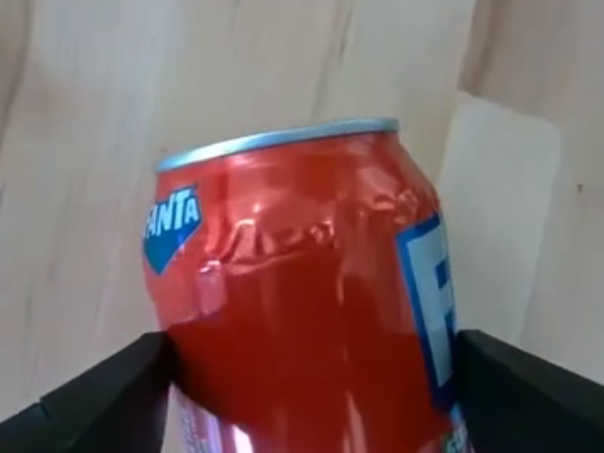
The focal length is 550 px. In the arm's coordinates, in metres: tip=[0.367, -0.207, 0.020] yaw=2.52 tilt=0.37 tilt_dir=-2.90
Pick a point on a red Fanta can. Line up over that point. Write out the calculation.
Red Fanta can: at (296, 327)
Going straight down, the gripper lands at: (316, 359)
Gap right in the picture ≈ -0.010 m
Gap up in the picture ≈ 0.011 m
Picture right, in the arm's axes = (cos(yaw), sin(yaw)) = (cos(2.52), sin(2.52)) = (-0.813, 0.582)
Picture up, in the arm's axes = (-sin(yaw), cos(yaw)) = (-0.582, -0.813)
Move = gap right × picture right + gap up × picture up = -0.010 × (-0.813, 0.582) + 0.011 × (-0.582, -0.813) = (0.002, -0.015) m
Target = tip + move = (0.367, -0.207) + (0.002, -0.015) = (0.369, -0.222) m
Length of the move = √(0.002² + (-0.015)²) = 0.015 m
Lined up before the move (within 0.02 m)? 0.015 < 0.02, so yes
